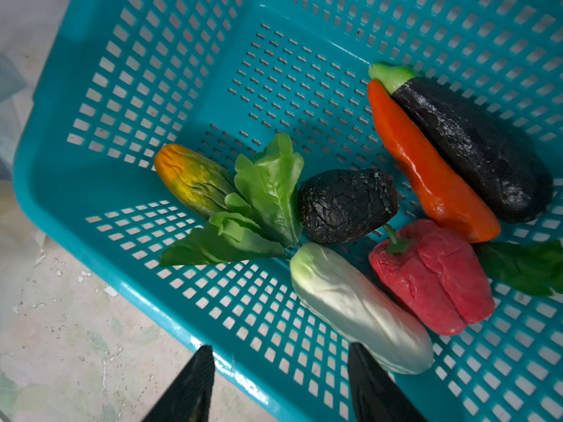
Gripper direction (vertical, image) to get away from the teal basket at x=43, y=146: down.
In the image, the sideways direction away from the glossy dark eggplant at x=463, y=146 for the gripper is left.
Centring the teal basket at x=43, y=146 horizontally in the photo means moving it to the right.
